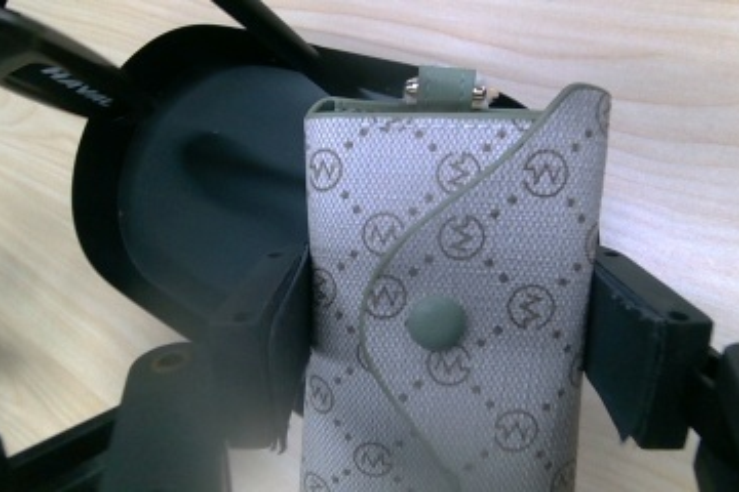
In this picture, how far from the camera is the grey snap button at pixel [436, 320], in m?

0.078 m.

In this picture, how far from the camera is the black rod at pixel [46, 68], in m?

0.203 m.

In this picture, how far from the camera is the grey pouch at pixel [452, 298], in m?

0.078 m.

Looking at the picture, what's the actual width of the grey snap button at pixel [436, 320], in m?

0.010 m.

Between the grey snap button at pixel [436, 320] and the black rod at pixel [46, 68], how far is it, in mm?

230 mm.

